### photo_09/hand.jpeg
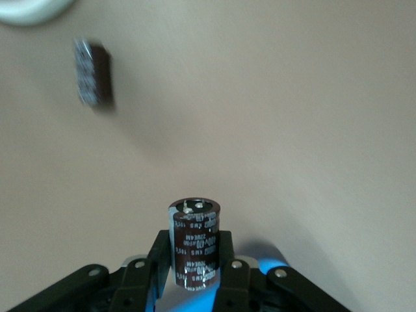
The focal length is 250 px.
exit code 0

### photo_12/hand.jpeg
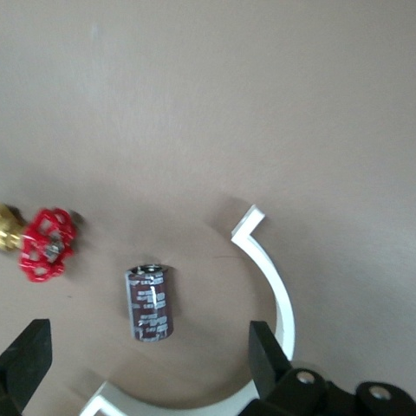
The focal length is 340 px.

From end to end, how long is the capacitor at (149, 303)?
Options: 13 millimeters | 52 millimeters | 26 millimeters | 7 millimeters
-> 52 millimeters
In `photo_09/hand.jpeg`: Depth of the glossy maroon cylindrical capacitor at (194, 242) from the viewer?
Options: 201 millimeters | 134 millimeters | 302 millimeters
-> 134 millimeters
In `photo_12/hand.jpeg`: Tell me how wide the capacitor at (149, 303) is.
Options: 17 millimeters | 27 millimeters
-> 27 millimeters
